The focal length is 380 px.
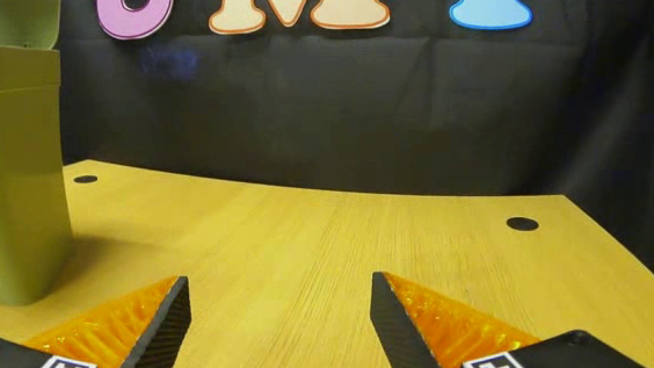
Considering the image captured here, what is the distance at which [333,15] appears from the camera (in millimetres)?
605

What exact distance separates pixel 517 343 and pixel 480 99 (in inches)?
23.64

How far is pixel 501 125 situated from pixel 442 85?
0.465 ft

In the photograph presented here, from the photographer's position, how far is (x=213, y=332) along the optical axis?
29.6 centimetres

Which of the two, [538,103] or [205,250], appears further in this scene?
[538,103]

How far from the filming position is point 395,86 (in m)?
0.628

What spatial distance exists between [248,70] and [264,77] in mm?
38

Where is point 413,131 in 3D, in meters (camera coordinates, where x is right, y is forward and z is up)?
(0.158, 0.649, 0.102)

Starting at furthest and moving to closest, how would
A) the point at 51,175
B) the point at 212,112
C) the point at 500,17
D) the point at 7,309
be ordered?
the point at 212,112 → the point at 500,17 → the point at 51,175 → the point at 7,309

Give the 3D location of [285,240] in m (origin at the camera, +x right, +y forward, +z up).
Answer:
(-0.053, 0.486, -0.087)

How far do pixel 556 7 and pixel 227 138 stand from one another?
723 mm

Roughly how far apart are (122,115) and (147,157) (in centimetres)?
13.2

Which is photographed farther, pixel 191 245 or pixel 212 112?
pixel 212 112

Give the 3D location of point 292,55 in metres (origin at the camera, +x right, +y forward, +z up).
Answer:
(-0.061, 0.643, 0.270)

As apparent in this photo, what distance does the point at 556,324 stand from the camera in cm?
28.0

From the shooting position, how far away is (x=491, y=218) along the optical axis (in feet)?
1.772

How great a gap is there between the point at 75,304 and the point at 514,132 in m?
0.717

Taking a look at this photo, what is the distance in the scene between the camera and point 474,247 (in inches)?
17.96

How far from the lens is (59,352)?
78 millimetres

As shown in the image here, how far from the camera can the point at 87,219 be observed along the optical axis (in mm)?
480

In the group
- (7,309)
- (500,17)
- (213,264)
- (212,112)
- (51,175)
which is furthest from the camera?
(212,112)

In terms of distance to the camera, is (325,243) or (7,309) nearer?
(7,309)

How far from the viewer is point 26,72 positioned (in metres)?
0.233
